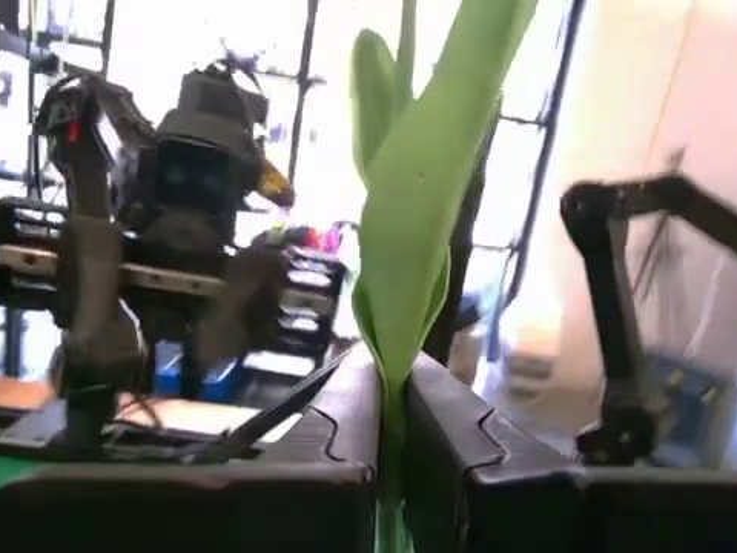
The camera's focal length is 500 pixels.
Input: Is the distance from the camera to the point at (263, 315) smaller than the distance from the camera to the point at (117, 453)? True or false?
Output: True.
Input: What distance is the point at (521, 255) from the camera at (centimetres)?
Output: 321.3 cm.
Input: how far away is the point at (602, 96) from the point at (117, 453)
Use centimetres.
Output: 300.4 cm.
Input: Straight-line distance, the point at (364, 311) to the point at (473, 119) (centimetres)?
Output: 4.0 cm.
Input: At what distance from the camera does the point at (602, 96) appear (centimetres)?
Output: 280.2 cm.
Input: Depth ordering question: the point at (364, 311) in front of the point at (320, 489) relative to the camera? True or false?
Output: False.
Input: i need the depth for the point at (473, 119)
Use centimetres.
Output: 9.0 cm.
